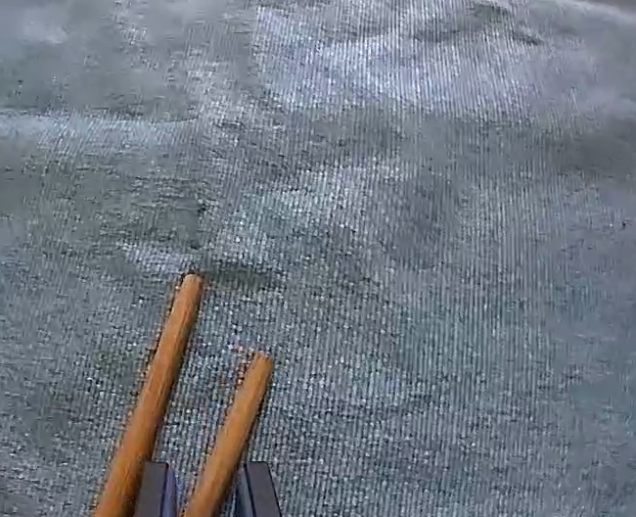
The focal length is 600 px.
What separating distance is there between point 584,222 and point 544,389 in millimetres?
51

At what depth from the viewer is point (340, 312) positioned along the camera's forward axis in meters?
0.141

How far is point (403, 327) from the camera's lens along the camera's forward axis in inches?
5.55

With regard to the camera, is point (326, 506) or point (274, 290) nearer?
point (326, 506)

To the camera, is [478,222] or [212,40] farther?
[212,40]

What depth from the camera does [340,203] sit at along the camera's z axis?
0.505 ft

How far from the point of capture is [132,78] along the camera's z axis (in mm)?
169

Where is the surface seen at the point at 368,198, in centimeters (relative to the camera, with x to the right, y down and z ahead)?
(1.3, -1.6, 15.5)

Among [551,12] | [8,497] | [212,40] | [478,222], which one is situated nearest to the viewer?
[8,497]

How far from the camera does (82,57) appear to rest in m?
0.172

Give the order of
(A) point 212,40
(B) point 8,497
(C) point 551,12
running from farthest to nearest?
(C) point 551,12 → (A) point 212,40 → (B) point 8,497

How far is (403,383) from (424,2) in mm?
130

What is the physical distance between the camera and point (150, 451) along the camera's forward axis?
0.404 feet

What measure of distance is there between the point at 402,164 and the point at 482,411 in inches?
2.65

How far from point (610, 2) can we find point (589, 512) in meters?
0.187

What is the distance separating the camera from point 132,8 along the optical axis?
0.183 m

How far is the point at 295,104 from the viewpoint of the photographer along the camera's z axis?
0.548ft

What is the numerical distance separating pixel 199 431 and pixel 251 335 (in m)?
0.025

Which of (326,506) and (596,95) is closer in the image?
(326,506)

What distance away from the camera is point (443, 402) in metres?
0.134

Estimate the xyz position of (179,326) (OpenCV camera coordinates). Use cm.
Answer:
(-3.2, 1.6, 13.5)

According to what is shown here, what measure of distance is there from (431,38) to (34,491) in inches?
6.80

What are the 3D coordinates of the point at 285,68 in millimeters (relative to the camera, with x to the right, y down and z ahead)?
(-8, -57, 173)
